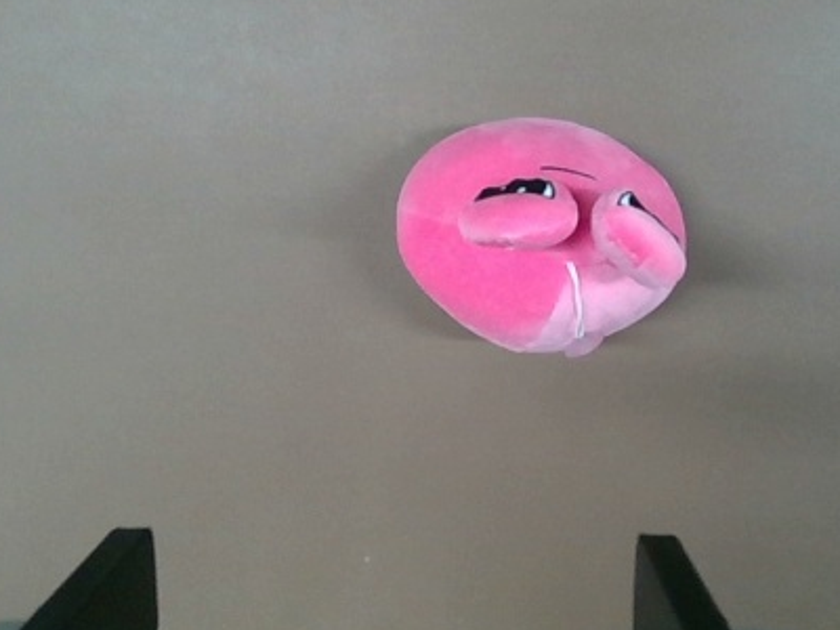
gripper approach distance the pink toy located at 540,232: 27 cm
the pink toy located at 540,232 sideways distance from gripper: Right 6 cm
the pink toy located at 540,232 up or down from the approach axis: Up
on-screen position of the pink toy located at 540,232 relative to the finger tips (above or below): Above
